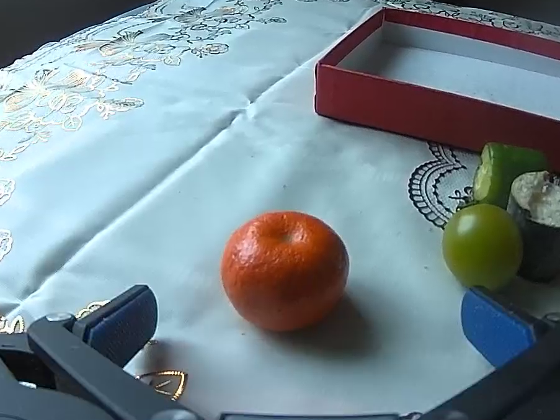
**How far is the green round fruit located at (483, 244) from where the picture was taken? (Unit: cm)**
roughly 16.5 centimeters

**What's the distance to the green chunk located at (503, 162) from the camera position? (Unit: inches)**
roughly 8.3 inches

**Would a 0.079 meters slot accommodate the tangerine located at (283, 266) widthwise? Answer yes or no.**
yes

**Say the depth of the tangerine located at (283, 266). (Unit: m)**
roughly 0.148 meters

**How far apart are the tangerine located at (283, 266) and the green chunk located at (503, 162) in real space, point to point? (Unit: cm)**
roughly 12.4 centimeters

